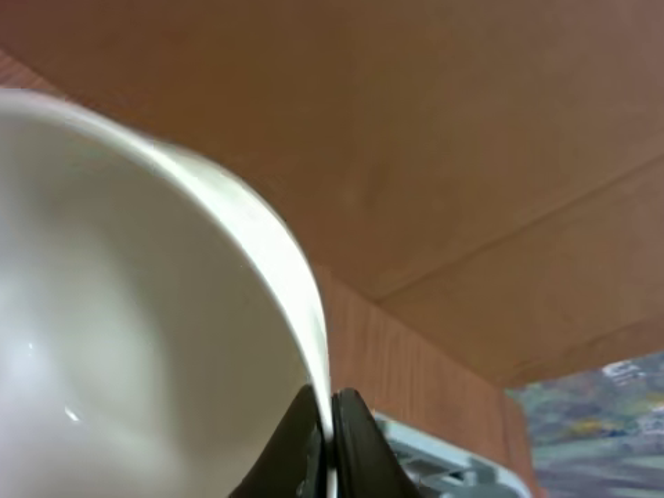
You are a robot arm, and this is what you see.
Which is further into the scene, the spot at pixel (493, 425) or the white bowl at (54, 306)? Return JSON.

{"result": "spot at pixel (493, 425)"}

